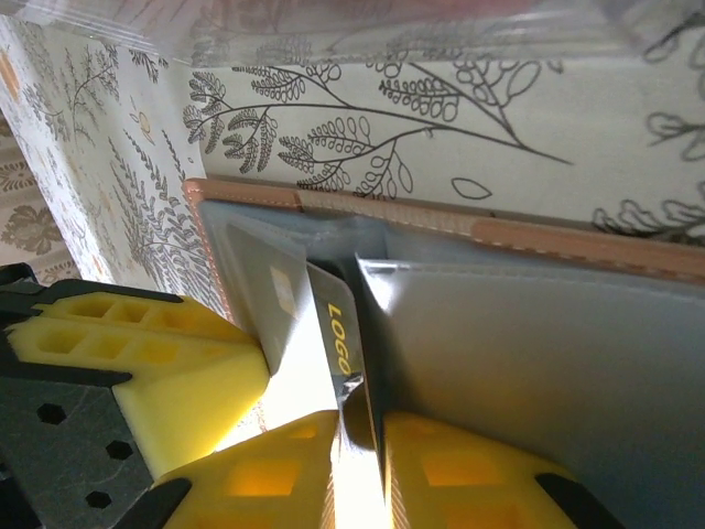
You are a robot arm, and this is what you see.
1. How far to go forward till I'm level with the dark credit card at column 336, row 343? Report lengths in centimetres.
The dark credit card at column 336, row 343: 0.6cm.
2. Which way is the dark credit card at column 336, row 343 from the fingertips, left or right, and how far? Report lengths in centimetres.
My estimate is 0.5cm to the left.
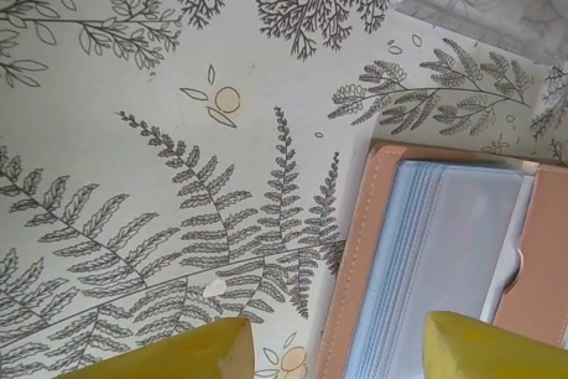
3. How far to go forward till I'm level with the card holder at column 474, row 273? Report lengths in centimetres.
The card holder at column 474, row 273: 9.3cm.
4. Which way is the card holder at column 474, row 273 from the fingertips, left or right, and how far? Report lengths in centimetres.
My estimate is 5.9cm to the right.
